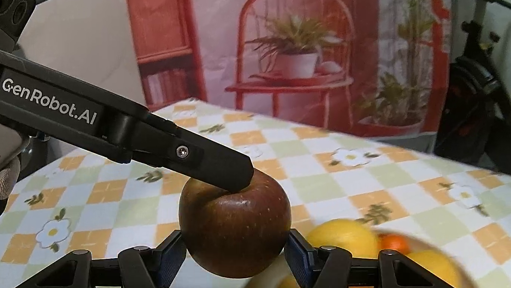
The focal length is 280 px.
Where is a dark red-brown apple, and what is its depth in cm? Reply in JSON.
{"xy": [233, 233], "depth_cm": 11.5}
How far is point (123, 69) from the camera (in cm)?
110.7
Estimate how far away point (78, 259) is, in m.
0.077
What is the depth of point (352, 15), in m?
0.799
